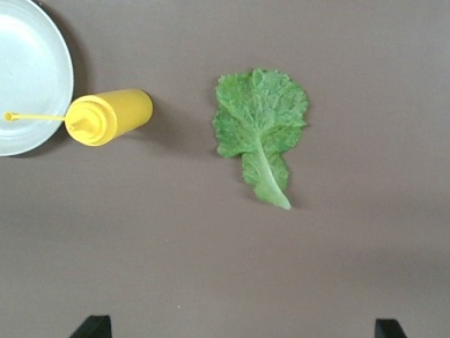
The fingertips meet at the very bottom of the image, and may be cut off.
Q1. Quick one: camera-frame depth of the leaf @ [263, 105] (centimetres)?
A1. 53.7 centimeters

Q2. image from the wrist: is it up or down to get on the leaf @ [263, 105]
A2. up

